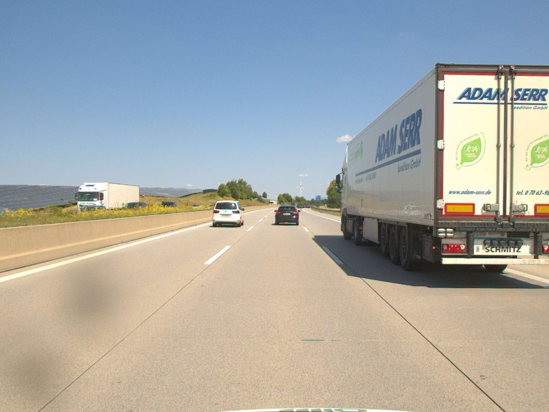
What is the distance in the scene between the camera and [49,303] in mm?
8592

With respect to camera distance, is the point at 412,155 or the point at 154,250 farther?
the point at 154,250

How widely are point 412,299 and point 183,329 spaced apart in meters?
4.02

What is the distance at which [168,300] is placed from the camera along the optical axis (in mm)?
8810

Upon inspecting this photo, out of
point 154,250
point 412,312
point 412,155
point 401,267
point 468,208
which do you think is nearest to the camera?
point 412,312

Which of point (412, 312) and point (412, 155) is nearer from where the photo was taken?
point (412, 312)

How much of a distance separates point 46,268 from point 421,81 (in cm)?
932

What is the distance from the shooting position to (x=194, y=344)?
605cm

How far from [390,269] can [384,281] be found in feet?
6.85

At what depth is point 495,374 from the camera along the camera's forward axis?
5026 millimetres

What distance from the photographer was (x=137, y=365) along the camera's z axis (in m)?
5.29

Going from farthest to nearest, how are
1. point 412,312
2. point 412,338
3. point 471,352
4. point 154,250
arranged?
1. point 154,250
2. point 412,312
3. point 412,338
4. point 471,352

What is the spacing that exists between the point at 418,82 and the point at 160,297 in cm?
674

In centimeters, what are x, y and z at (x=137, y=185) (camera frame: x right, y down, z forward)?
(-1863, -260, 7632)

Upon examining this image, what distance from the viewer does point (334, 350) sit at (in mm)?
5893

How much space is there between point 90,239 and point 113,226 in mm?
2583

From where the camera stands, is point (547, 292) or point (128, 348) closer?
point (128, 348)

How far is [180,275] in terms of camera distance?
11.8 m

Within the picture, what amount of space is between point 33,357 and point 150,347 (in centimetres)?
113

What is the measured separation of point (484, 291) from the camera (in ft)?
31.3

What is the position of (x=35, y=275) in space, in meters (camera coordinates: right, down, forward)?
(-5.05, 1.40, 11.91)

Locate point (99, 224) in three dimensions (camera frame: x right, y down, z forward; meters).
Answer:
(-5.99, 0.59, 19.19)

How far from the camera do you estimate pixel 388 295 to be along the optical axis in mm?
9322
